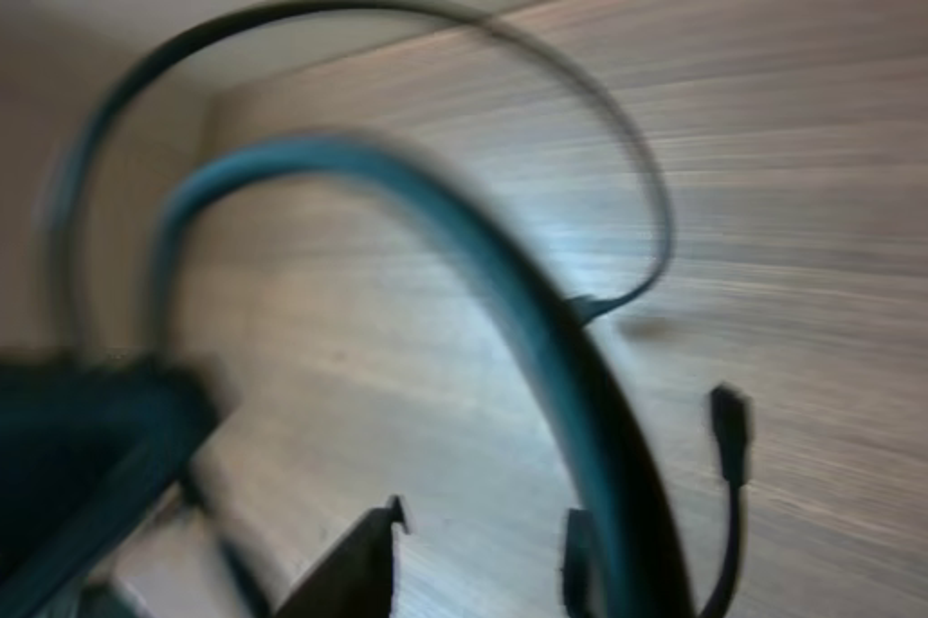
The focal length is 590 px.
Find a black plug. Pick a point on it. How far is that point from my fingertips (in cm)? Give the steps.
Where the fingertips would meet: at (484, 537), depth ≈ 9.5 cm
Black plug: at (727, 402), depth ≈ 38.6 cm
Ahead = object depth − fingertip depth = 38.6 − 9.5 = 29.1 cm
Right of the fingertips ≈ 16.0 cm
Down from the fingertips ≈ 1.8 cm
Total distance = √(ahead² + right² + down²) = √(29.1² + 16.0² + 1.8²) = 33.3 cm
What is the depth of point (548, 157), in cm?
50.6
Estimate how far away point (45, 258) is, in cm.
79.8
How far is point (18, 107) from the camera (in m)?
0.756
